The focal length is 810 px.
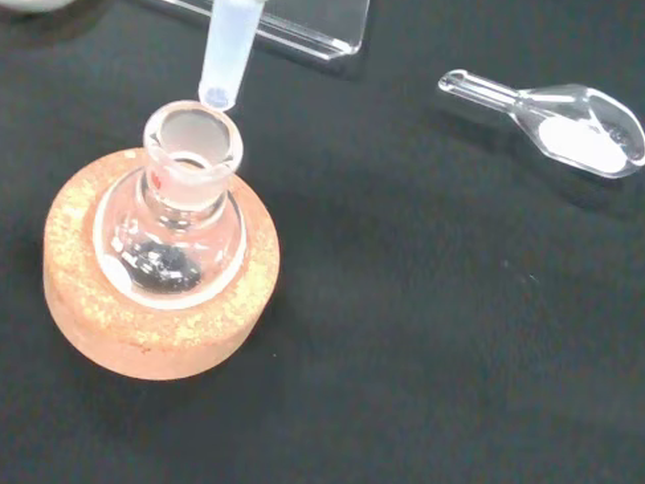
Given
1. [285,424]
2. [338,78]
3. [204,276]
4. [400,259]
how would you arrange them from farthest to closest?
1. [338,78]
2. [400,259]
3. [285,424]
4. [204,276]

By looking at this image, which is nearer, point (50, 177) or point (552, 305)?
point (50, 177)

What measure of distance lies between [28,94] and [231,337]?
5.24 inches

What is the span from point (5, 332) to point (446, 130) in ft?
0.705

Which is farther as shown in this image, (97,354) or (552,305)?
(552,305)

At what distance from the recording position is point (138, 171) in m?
0.258

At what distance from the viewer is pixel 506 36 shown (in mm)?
427

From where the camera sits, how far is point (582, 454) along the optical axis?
0.321 m

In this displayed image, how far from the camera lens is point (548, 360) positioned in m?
0.338

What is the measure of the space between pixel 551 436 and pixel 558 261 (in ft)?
0.273

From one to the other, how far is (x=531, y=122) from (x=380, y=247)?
0.109 m

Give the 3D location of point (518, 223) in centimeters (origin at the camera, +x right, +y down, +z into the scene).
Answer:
(8.9, -0.8, 36.9)

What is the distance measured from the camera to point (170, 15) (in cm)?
36.2

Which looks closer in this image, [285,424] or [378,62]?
[285,424]

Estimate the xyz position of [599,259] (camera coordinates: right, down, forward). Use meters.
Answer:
(0.127, 0.008, 0.374)

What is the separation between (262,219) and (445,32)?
178 mm

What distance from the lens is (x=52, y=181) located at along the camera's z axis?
0.998 feet

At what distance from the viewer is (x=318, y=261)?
12.79 inches

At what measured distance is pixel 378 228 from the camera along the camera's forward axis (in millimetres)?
342

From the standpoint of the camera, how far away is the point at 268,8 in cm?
38.2

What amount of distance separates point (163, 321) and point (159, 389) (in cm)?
3.2

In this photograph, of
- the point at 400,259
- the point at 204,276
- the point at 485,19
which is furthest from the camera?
the point at 485,19

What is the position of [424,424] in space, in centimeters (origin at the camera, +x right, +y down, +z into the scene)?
(3.9, 6.9, 30.5)
